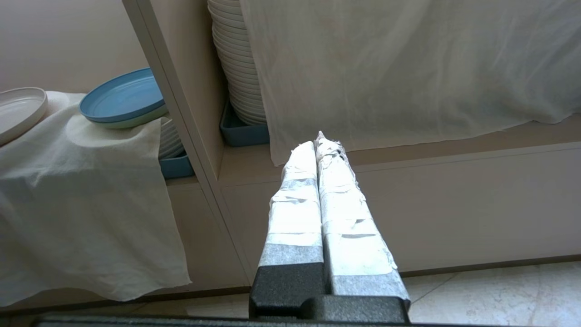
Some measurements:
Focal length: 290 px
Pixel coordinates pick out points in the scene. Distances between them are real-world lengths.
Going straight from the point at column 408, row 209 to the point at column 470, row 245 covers 21.6 centimeters.
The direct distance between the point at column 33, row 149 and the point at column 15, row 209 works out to 10.3 centimeters.
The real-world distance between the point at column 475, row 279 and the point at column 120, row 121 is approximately 83.3 centimeters.
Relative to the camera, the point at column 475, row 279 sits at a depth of 69.2 centimeters.
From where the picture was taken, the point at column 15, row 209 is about 48.6 centimeters away.
